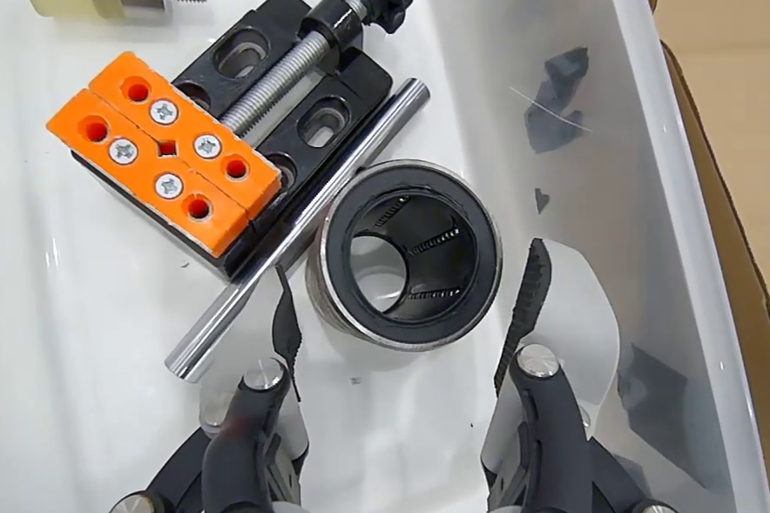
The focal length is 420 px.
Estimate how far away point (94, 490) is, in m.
0.146
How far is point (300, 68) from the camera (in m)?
0.148
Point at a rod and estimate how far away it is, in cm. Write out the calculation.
Pixel: (307, 215)
Edges: (175, 374), (423, 84)
Apparent size = √((423 - 175)² + (374 - 84)²) = 382 px
True size ≈ 14.7 cm
Depth = focal length · true size / apparent size = 420 · 14.7 / 382 = 16.2 cm
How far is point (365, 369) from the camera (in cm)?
17.2
